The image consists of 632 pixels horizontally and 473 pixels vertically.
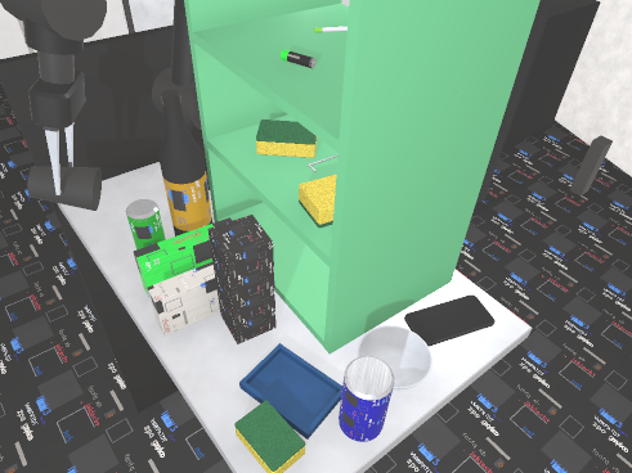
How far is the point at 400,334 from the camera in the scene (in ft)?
2.72

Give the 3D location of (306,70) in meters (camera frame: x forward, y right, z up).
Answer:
(0.703, -0.012, 0.229)

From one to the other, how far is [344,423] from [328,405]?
4.3 cm

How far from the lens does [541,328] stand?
2.02 m

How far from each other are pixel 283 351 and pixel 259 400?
9.0cm

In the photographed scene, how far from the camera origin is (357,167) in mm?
589

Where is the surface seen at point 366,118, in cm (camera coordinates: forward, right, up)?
(55.1, 5.5, 12.7)

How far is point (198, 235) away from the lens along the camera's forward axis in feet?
2.92

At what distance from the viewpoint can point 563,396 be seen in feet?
5.87

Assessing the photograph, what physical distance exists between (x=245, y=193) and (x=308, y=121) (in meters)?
0.46

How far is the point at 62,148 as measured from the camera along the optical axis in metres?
1.05

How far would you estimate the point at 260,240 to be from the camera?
0.72 m

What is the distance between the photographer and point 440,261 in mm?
873

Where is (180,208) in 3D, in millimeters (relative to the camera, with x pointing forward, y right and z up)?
(937, -247, 50)

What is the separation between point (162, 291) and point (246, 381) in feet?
0.63

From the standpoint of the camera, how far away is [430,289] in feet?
3.00

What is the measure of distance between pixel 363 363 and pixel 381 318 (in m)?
0.20
